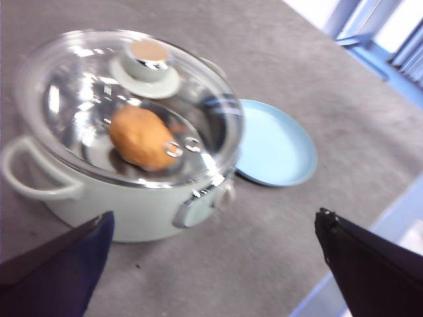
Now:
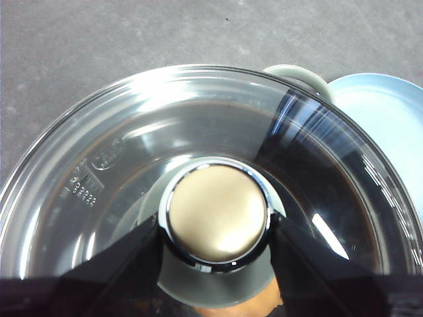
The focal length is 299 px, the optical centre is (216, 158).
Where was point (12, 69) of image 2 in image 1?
[32, 38]
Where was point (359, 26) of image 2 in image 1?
[264, 85]
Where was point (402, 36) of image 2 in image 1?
[289, 97]
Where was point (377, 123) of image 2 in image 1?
[262, 131]
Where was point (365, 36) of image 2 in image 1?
[267, 90]
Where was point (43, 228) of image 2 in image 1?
[55, 74]
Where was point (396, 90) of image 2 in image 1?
[277, 117]
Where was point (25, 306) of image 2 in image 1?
on the gripper
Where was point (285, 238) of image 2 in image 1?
on the gripper
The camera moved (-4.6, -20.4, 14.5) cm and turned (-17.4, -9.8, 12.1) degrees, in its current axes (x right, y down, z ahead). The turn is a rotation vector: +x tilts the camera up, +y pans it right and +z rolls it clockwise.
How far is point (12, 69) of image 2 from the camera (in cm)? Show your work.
Match in image 1: (32, 38)
Lens distortion: small
With the camera's turn undone = (32, 38) rotated by (17.4, 9.8, -12.1) degrees = (43, -23)
Disparity in y = -23 - 69 = -92 px
Pixels from centre = -23 - 158 = -181 px
Depth = (focal length * move down - pixels from centre * move ahead) / disparity = (299 * (-20.4) - (-181) * 14.5) / (-92) = (-6099.6 - (-2624.5)) / (-92) = -3475.1 / (-92) = 37.8 cm
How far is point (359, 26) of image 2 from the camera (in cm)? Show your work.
Match in image 1: (264, 85)
Lens distortion: small
With the camera's turn undone = (264, 85) rotated by (17.4, 9.8, -12.1) degrees = (299, -45)
Disparity in y = -45 - 26 = -71 px
Pixels from centre = -45 - 158 = -203 px
Depth = (focal length * move down - pixels from centre * move ahead) / disparity = (299 * (-20.4) - (-203) * 14.5) / (-71) = (-6099.6 - (-2943.5)) / (-71) = -3156.1 / (-71) = 44.5 cm
